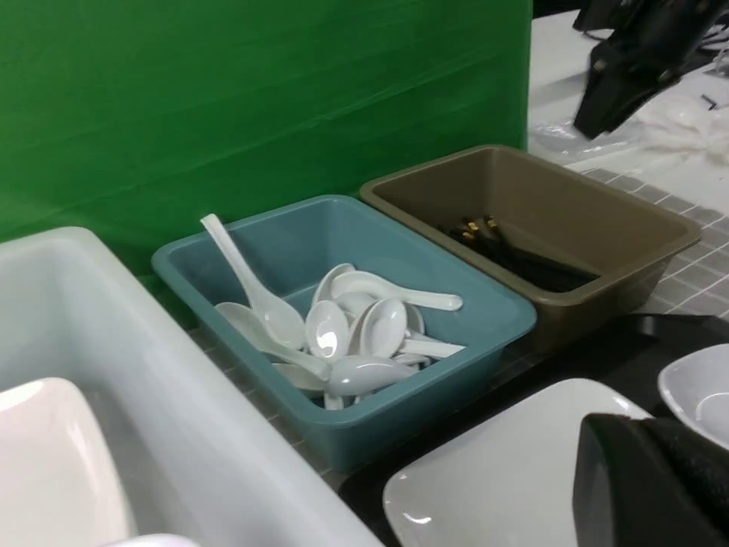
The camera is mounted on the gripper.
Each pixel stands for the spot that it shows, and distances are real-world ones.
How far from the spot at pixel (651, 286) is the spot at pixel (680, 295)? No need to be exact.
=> 6 cm
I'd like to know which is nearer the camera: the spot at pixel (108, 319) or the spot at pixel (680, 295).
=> the spot at pixel (108, 319)
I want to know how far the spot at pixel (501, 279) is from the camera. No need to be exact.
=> 60 cm
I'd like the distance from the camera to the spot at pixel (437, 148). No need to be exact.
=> 83 cm
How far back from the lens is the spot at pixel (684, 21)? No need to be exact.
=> 49 cm
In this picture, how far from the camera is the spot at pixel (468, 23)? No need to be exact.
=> 78 cm
